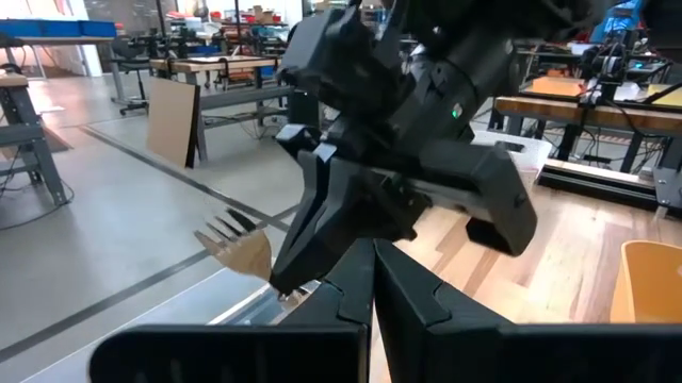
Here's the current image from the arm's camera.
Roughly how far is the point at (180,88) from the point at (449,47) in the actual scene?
Just about 3.34 meters.

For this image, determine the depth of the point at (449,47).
Its depth is about 0.20 meters.

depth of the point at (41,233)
Around 2.07 meters.

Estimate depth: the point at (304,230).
Around 0.19 meters.

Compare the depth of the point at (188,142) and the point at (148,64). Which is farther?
The point at (148,64) is the farther one.

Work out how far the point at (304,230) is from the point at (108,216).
roughly 2.59 meters

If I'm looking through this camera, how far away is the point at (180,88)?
Approximately 3.05 meters.

